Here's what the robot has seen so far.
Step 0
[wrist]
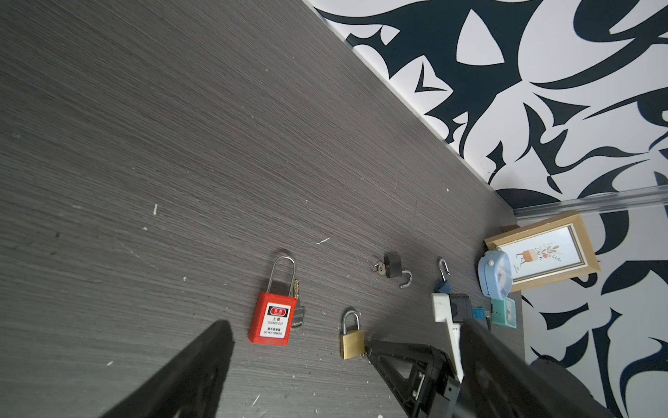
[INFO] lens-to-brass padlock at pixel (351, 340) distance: 32.0 centimetres
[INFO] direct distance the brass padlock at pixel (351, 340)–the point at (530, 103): 56.4 centimetres
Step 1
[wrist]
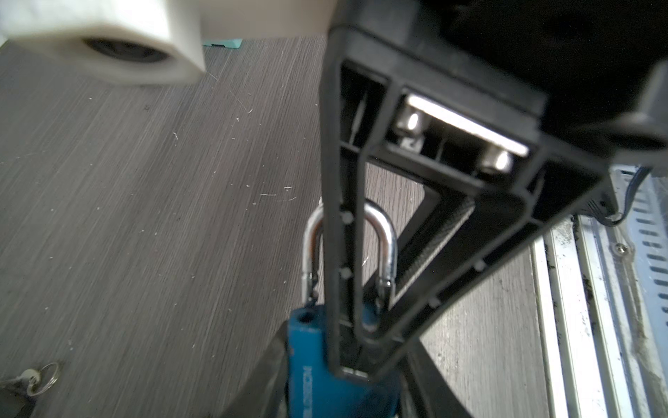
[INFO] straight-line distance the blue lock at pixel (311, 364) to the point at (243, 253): 17.5 centimetres
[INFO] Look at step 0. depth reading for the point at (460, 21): 38.7 centimetres
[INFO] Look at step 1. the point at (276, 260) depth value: 22.9 centimetres
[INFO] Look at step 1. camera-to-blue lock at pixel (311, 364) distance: 7.6 centimetres
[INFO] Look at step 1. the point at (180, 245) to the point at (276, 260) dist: 9.7 centimetres
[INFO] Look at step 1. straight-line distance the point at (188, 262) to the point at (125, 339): 7.2 centimetres
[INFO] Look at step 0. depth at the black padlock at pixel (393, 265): 38.5 centimetres
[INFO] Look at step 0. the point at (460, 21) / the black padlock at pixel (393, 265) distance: 40.6 centimetres
